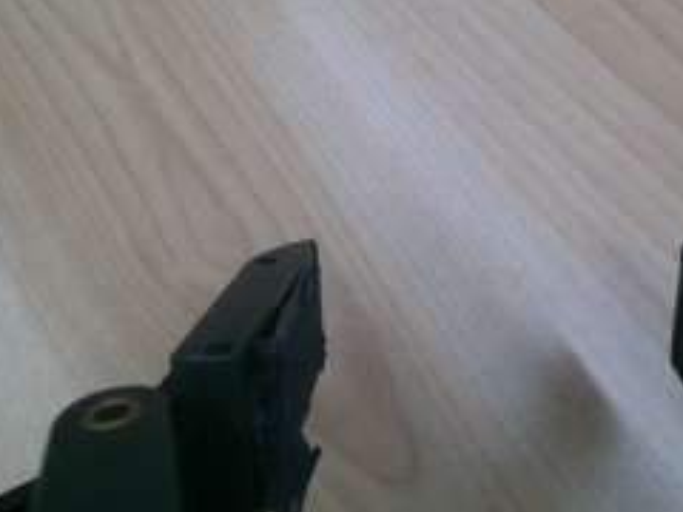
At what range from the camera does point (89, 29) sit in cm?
14.7

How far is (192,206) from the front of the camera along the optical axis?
12.9 centimetres

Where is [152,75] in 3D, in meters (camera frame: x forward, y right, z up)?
(0.142, -0.040, 0.039)

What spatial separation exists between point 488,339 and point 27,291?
85 millimetres

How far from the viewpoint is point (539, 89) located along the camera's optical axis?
141 millimetres

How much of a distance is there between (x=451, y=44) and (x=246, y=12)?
4.9 cm

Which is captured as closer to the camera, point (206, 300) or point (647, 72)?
point (206, 300)

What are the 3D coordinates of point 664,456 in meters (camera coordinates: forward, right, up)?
(0.108, 0.060, -0.038)

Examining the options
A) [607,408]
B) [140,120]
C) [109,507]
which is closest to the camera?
[109,507]

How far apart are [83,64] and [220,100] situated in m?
0.03

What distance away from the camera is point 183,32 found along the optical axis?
0.15 metres

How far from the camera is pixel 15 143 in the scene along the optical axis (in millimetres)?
135

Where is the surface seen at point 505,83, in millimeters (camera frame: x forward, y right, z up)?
(141, 39, 41)

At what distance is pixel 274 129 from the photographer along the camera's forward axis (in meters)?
0.14

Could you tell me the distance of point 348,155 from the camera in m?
0.13

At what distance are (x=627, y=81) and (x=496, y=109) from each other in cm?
3.6

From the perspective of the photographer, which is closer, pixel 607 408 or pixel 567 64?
pixel 607 408

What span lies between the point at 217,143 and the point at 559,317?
79mm

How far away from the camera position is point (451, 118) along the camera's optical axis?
0.14m

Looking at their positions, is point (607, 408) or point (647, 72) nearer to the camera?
point (607, 408)

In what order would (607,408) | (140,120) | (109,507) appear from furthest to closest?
(140,120)
(607,408)
(109,507)

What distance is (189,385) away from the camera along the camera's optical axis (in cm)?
6.9

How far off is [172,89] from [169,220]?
0.03 metres
